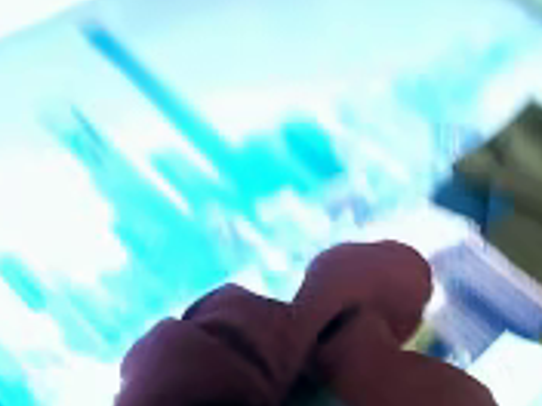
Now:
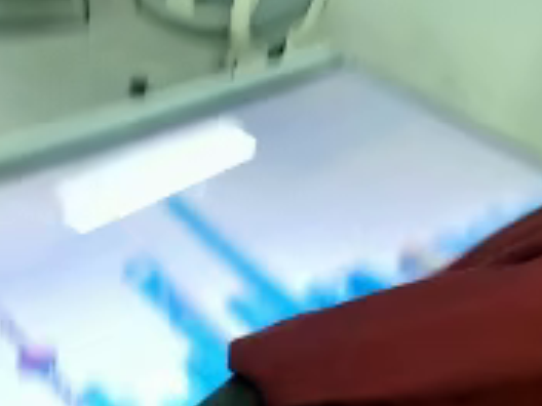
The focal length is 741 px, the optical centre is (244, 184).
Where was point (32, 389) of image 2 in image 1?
out of view
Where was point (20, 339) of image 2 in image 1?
out of view
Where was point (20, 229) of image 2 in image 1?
out of view
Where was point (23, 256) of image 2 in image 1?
out of view
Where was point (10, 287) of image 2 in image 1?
out of view
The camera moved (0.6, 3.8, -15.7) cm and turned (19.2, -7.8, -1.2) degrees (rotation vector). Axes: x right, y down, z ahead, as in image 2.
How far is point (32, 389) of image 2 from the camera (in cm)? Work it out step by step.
Same point in image 1: out of view, so can't triangulate
Estimated depth ~ 69.8 cm
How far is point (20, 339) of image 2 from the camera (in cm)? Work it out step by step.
Same point in image 1: out of view, so can't triangulate
Estimated depth ~ 73.8 cm
